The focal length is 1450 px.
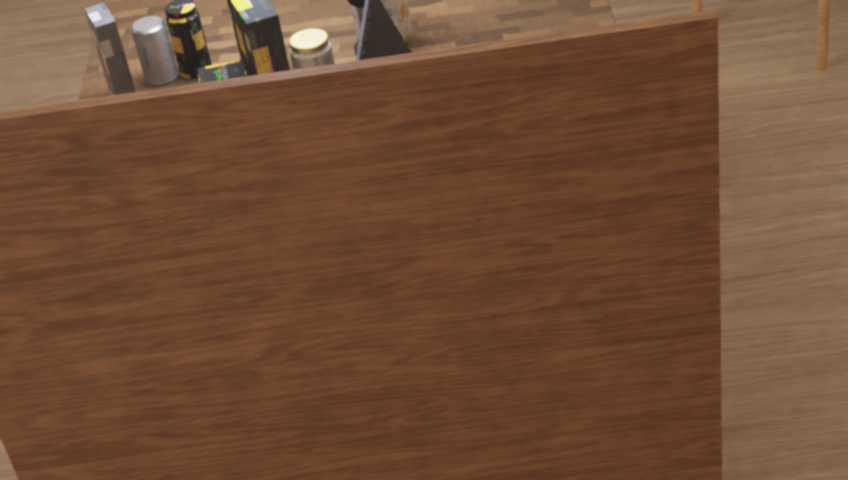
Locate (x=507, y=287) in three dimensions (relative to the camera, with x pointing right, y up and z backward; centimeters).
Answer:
(11.7, -6.6, -202.0)

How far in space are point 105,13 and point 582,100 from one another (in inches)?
45.82

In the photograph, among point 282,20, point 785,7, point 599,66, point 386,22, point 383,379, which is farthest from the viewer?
point 785,7

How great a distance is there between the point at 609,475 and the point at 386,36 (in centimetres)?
85.1

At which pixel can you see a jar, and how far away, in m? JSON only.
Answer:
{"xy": [187, 37], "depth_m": 2.743}

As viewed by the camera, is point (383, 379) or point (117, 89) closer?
point (383, 379)

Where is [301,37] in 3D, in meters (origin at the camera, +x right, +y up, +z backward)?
(-0.222, 0.367, -2.616)

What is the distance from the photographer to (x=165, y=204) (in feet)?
6.249

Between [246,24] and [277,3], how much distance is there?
0.507 metres

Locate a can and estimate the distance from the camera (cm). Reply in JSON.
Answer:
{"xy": [154, 51], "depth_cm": 275.2}

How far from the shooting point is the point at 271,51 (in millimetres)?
2568

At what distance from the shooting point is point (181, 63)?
109.54 inches

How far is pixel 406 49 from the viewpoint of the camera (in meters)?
2.609

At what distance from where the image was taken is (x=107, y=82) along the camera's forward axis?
9.098ft

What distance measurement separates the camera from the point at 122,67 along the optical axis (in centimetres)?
268.9

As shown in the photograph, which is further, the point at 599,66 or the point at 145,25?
the point at 145,25

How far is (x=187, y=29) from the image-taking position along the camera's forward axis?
2733mm

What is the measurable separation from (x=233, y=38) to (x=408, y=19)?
0.373 m

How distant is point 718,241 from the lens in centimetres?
199.1
